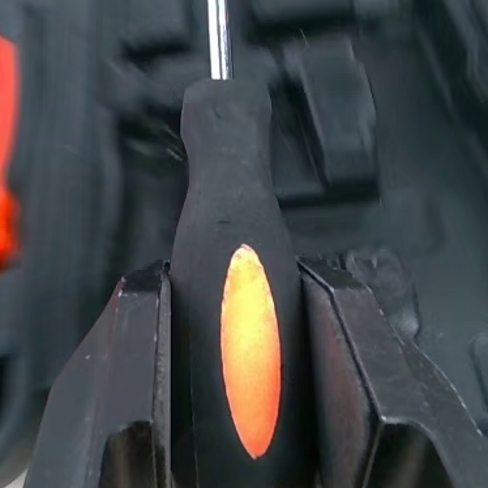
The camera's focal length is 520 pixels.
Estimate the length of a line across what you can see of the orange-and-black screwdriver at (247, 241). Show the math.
Physical span ≈ 1.9 cm
Endpoints: (175, 243), (290, 240)
Span in pixels = sqrt((290 - 175)^2 + (243 - 240)^2) = 115 px
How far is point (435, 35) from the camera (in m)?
0.165
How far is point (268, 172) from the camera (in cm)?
9.4
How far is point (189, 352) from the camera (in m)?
0.076
